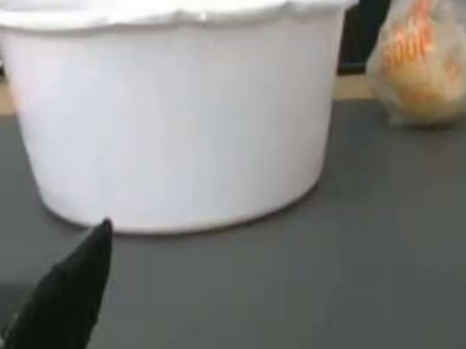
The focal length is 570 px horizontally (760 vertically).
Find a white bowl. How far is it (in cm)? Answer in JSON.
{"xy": [173, 104], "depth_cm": 28.9}
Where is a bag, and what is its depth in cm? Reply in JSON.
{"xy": [426, 69], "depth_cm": 45.0}
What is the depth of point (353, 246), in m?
0.313
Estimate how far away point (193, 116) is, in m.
0.295
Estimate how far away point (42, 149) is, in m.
0.319
